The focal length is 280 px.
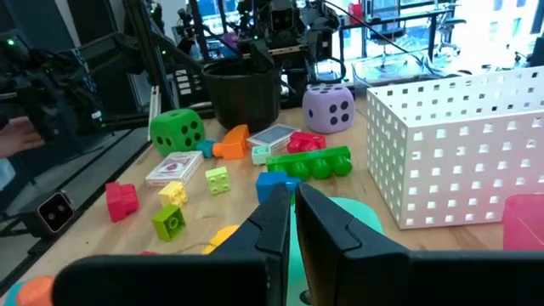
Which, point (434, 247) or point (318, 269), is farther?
point (434, 247)

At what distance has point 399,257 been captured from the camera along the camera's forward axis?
0.124ft

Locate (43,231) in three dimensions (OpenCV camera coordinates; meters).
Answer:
(-0.297, 0.103, 0.358)

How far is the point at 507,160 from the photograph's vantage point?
25.7cm

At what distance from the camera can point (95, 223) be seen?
394 millimetres

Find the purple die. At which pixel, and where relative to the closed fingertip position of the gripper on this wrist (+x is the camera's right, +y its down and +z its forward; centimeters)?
[328,108], offset (9.9, -10.3, 42.3)

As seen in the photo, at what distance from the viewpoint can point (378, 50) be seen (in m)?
3.86

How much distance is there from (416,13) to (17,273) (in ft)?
15.00

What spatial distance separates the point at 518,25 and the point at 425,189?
451.1 centimetres

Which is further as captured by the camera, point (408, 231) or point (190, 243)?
point (190, 243)

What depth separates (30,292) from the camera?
0.24 meters

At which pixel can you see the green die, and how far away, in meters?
(177, 129), 0.526 meters

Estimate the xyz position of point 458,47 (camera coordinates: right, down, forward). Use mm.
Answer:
(2495, -1404, 3663)

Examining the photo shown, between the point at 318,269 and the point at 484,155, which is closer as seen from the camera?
the point at 318,269

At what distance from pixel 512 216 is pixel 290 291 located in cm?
19.4

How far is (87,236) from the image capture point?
369 millimetres

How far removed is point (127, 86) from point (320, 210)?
12.225 ft

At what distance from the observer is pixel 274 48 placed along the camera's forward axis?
54.6 cm

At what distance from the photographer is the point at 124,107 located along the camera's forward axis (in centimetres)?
340.4
